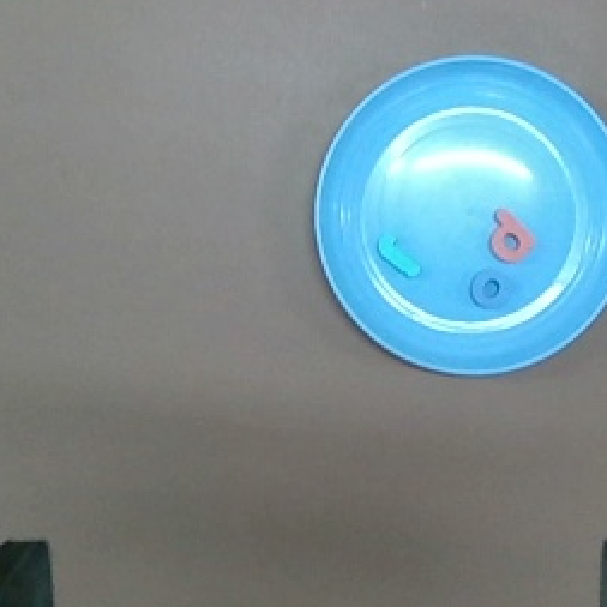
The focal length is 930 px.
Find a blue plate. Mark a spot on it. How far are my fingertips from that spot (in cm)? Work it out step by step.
Where the fingertips would meet: at (330, 559), depth ≈ 16.4 cm
Blue plate: at (440, 137), depth ≈ 59.3 cm
Ahead = object depth - fingertip depth = 59.3 - 16.4 = 42.9 cm
Right of the fingertips ≈ 4.3 cm
Down from the fingertips ≈ -10.6 cm
Straight-line distance = √(ahead² + right² + down²) = √(42.9² + 4.3² + (-10.6)²) = 44.4 cm
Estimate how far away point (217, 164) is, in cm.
58.9
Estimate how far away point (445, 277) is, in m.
0.594
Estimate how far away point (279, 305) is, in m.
0.591
